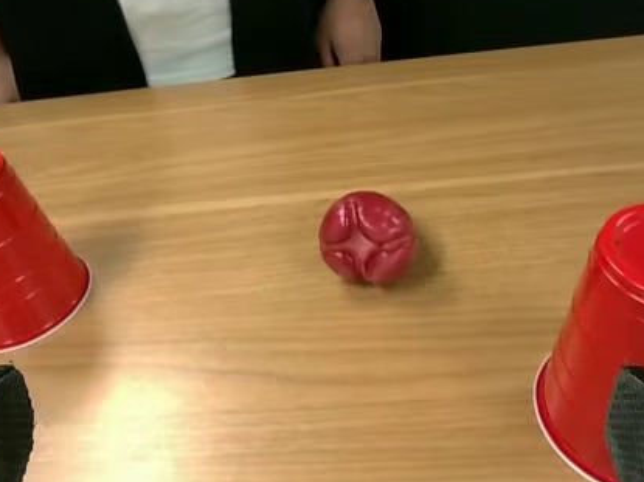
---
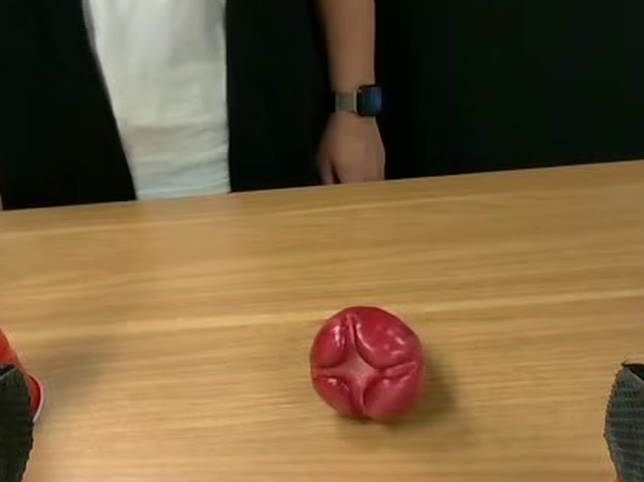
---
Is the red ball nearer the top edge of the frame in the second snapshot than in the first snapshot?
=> No
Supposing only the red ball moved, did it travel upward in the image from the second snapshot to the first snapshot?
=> Yes
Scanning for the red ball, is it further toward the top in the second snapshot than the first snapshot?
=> No
